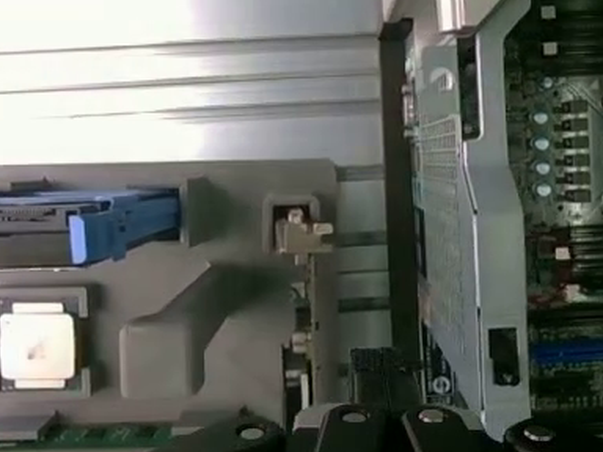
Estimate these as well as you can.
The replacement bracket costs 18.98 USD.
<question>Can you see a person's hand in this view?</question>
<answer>No, none is visible.</answer>
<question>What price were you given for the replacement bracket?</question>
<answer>The replacement bracket costs 18.98 USD.</answer>
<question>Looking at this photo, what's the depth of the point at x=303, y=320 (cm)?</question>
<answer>~30.4 centimetres</answer>
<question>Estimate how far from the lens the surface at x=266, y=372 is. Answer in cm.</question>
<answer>~38.4 centimetres</answer>
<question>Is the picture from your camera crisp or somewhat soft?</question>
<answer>Somewhat soft</answer>
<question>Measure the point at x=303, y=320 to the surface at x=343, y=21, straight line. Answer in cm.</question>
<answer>~17.8 centimetres</answer>
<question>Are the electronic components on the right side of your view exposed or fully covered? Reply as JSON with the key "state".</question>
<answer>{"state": "exposed"}</answer>
